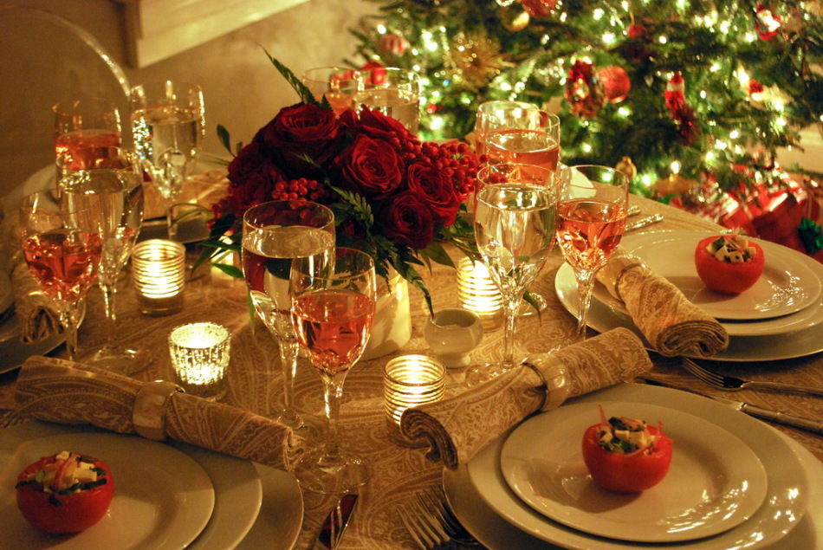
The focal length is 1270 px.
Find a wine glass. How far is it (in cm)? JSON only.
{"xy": [333, 350], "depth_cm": 101.2}
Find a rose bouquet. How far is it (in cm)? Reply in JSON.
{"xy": [354, 183], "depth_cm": 115.4}
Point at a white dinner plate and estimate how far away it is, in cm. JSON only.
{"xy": [645, 515], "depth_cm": 95.8}
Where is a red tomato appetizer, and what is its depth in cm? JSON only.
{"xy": [65, 492], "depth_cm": 91.7}
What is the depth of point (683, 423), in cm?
105.7
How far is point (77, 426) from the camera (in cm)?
106.2
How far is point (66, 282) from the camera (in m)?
1.141
